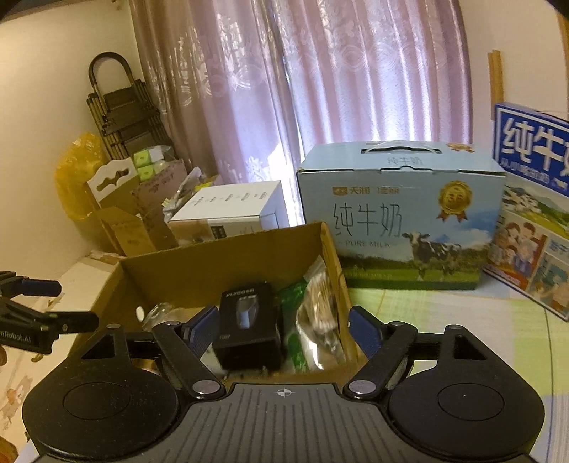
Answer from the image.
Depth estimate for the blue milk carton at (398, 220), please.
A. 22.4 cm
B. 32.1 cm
B. 32.1 cm
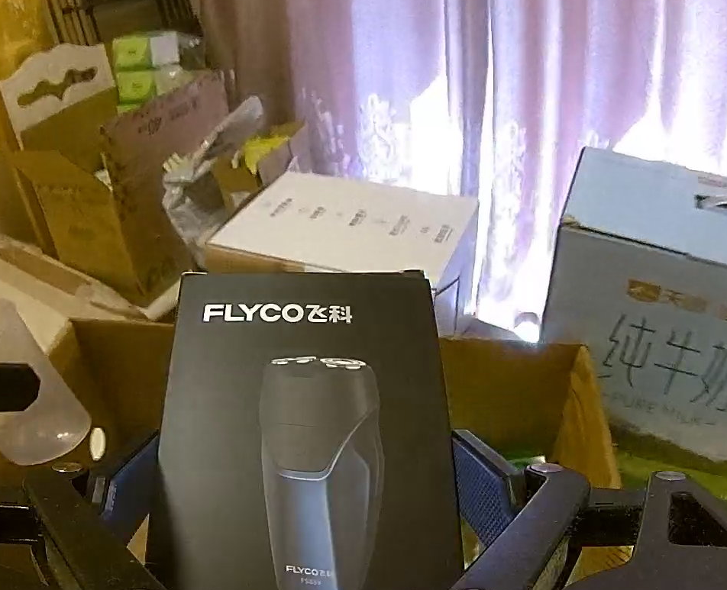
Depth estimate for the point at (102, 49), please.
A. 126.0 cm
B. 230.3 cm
A. 126.0 cm
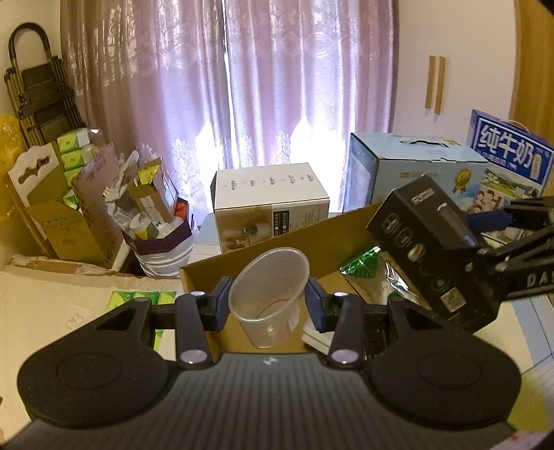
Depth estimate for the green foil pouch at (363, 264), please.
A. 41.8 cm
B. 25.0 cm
A. 41.8 cm
